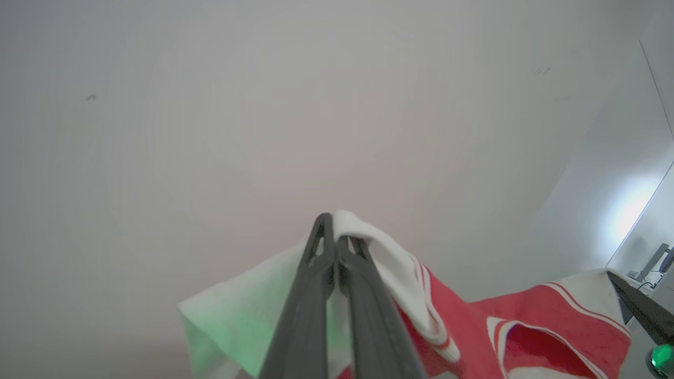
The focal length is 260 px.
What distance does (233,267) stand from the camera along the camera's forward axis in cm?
30.5

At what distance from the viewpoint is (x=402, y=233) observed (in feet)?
1.26

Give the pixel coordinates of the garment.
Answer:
(463,326)

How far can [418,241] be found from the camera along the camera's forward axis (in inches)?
15.92
